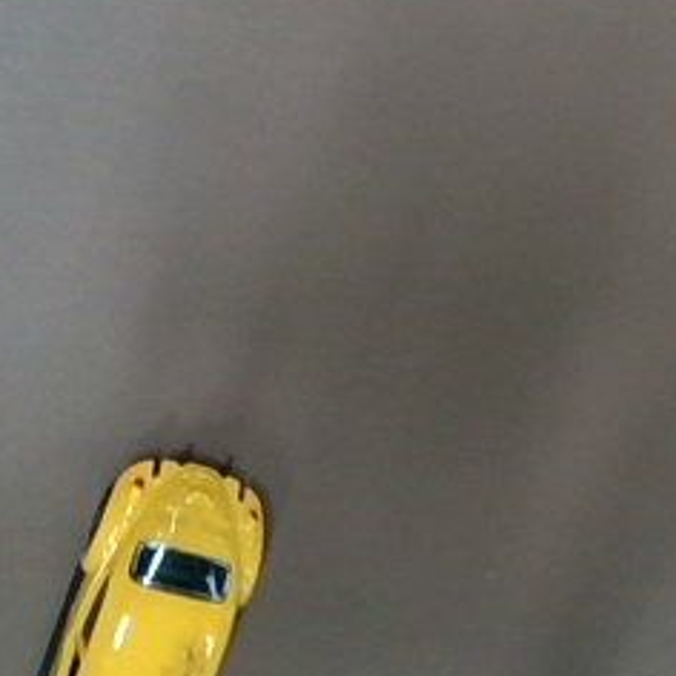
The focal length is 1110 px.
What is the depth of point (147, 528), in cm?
29.0
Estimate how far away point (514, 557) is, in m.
0.34
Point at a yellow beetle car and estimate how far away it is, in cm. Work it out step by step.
Position in the image: (138, 645)
Edges: (60, 614), (218, 674)
Size in the image = √((218 − 60)² + (674 − 614)²) = 169 px
Physical size ≈ 4.7 cm
Depth = focal length × physical size / size in the image = 1110 × 4.7 / 169 = 30.9 cm
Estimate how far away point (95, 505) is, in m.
0.31
